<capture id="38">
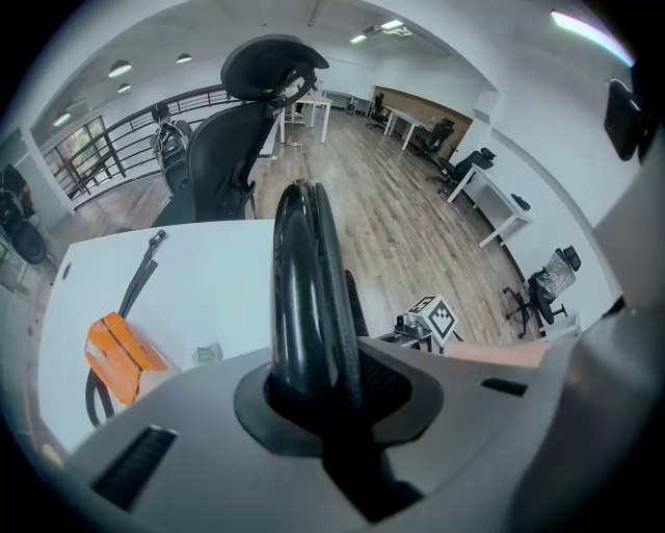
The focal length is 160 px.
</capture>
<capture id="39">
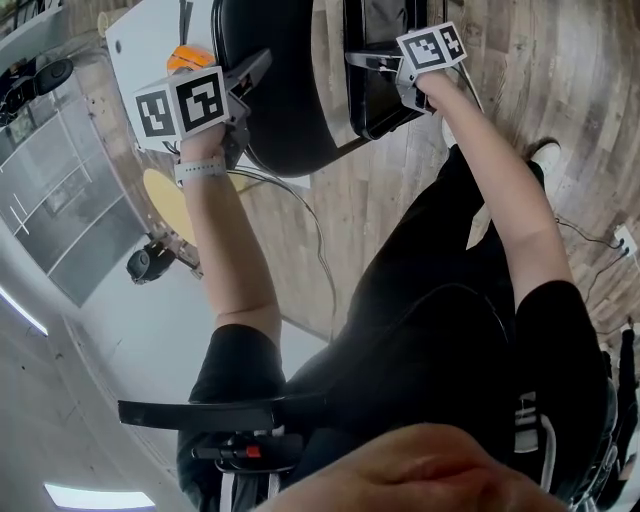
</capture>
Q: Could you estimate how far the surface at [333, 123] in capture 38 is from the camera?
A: 3.35 m
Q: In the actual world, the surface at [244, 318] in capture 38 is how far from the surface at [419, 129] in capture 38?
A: 4.98 m
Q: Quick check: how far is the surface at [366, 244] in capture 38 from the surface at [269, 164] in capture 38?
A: 1.63 m
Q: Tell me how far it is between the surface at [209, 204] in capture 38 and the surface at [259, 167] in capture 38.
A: 1.71 m
